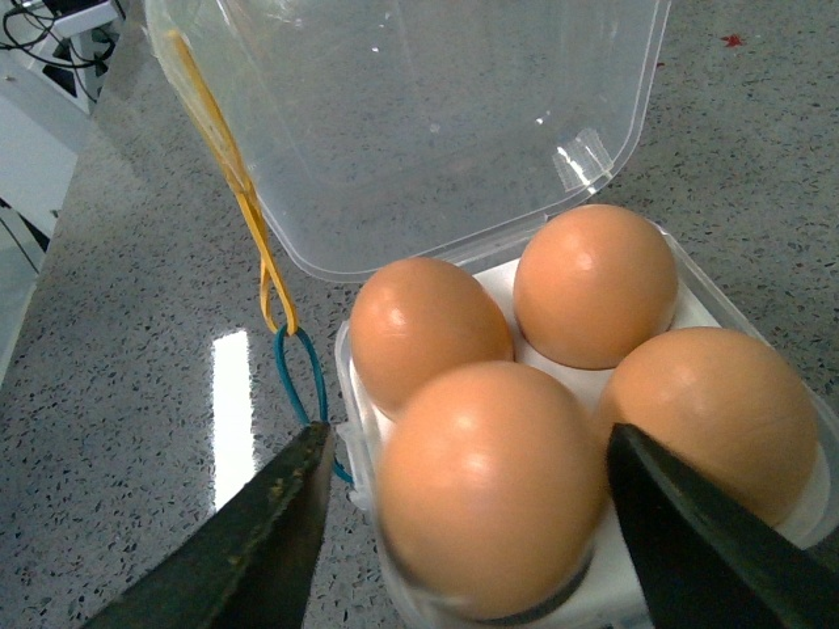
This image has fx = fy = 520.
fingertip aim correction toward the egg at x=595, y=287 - Right 3 cm and up 2 cm
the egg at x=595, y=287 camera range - 12 cm
